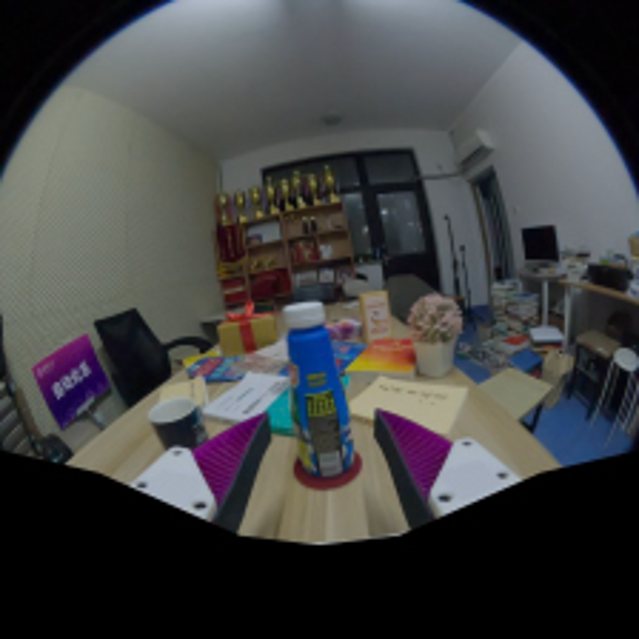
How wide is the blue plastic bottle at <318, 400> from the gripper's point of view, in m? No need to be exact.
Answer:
0.05 metres
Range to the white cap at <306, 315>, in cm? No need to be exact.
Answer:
24 centimetres
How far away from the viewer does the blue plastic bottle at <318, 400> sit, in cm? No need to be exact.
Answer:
24 centimetres
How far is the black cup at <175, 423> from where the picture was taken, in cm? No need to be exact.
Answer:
26 centimetres
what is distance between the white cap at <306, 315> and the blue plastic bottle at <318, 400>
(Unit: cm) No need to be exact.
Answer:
9 centimetres
